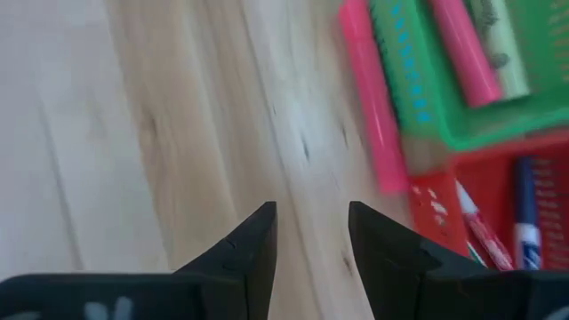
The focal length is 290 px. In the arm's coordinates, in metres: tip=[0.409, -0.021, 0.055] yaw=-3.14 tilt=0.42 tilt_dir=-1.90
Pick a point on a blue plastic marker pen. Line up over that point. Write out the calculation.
Blue plastic marker pen: pixel (528, 236)
Going straight down, the gripper lands at: (286, 196)
Error right in the picture ≈ 0.150 m
Error up in the picture ≈ -0.025 m
Picture right, in the arm's axes = (cos(yaw), sin(yaw)) = (cos(-3.14), sin(-3.14)) = (-1.000, -0.002)
Picture up, in the arm's axes = (-sin(yaw), cos(yaw)) = (0.002, -1.000)
Move = error right · picture right + error up · picture up = 0.150 · (-1.000, -0.002) + (-0.025) · (0.002, -1.000) = (-0.150, 0.025) m
New position = tip + move = (0.409, -0.021) + (-0.150, 0.025) = (0.259, 0.004) m
Distance to move = √((-0.150)² + 0.025²) = 0.152 m
Lined up already (within 0.02 m)? 0.152 ≥ 0.02, so no
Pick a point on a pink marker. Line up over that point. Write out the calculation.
Pink marker: pixel (382, 132)
Going straight down, the gripper lands at: (286, 196)
Error right in the picture ≈ 0.055 m
Error up in the picture ≈ 0.038 m
Picture right, in the arm's axes = (cos(yaw), sin(yaw)) = (cos(-3.14), sin(-3.14)) = (-1.000, -0.002)
Picture up, in the arm's axes = (-sin(yaw), cos(yaw)) = (0.002, -1.000)
Move = error right · picture right + error up · picture up = 0.055 · (-1.000, -0.002) + 0.038 · (0.002, -1.000) = (-0.055, -0.038) m
New position = tip + move = (0.409, -0.021) + (-0.055, -0.038) = (0.354, -0.059) m
Distance to move = √((-0.055)² + (-0.038)²) = 0.067 m
Lined up already (within 0.02 m)? 0.067 ≥ 0.02, so no
